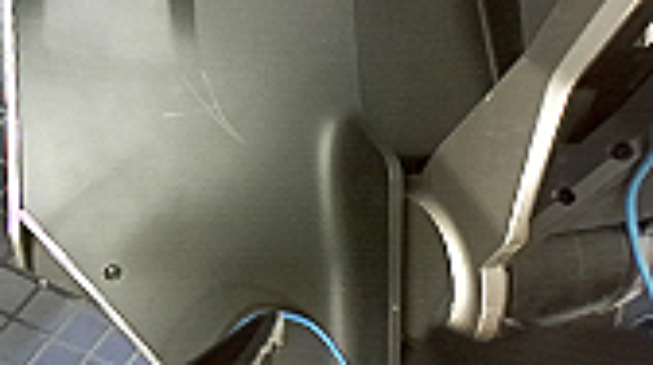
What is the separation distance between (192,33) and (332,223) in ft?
0.53

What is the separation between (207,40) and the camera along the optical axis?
234mm

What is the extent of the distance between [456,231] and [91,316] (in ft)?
1.66

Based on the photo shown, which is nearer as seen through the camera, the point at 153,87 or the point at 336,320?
the point at 153,87

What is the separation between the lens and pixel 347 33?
10.75 inches

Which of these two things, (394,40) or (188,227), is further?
(394,40)

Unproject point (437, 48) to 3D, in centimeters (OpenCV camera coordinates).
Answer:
(11.6, -14.4, 34.7)

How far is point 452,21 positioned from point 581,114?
227mm

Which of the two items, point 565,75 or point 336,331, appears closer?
point 565,75

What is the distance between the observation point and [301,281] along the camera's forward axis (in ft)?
0.81

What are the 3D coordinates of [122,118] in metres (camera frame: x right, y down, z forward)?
(-0.121, -0.045, 0.211)

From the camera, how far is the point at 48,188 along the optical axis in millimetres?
195

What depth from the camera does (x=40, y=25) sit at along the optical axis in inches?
7.79

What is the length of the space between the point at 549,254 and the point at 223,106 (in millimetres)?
228

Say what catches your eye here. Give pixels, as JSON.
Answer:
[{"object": "blue cable", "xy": [309, 324]}]

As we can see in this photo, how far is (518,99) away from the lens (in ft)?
0.60

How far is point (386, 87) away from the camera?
319 millimetres

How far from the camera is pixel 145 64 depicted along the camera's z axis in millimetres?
218
